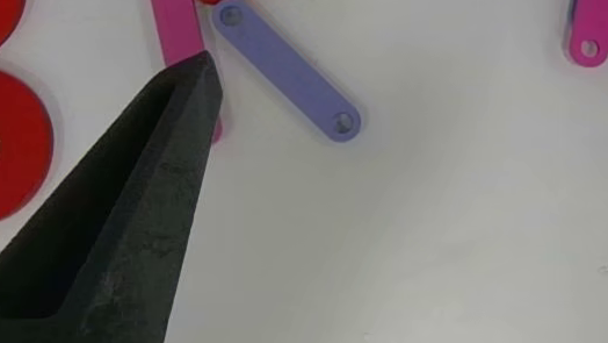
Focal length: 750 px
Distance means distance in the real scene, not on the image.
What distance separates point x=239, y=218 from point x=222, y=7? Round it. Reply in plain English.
The estimated distance from point x=222, y=7 to point x=239, y=218 is 10 centimeters.

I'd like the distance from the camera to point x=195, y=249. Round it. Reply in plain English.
Point x=195, y=249 has a depth from the camera of 35 centimeters.

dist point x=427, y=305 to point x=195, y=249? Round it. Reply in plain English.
The distance of point x=427, y=305 from point x=195, y=249 is about 11 centimeters.

